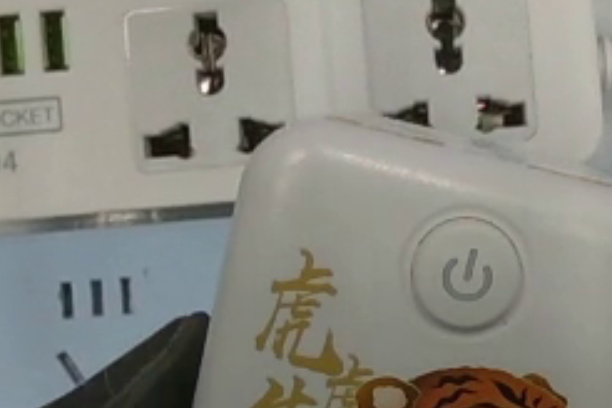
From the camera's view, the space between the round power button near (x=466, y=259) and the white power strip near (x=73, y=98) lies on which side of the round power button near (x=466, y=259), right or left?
left
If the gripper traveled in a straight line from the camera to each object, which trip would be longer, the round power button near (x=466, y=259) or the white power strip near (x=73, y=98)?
the white power strip
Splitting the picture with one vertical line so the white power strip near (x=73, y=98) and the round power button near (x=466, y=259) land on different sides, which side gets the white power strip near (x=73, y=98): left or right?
left
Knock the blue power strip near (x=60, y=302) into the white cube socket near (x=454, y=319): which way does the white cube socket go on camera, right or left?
right
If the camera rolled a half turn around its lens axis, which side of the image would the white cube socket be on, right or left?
left
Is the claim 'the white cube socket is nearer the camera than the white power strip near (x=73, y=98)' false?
no
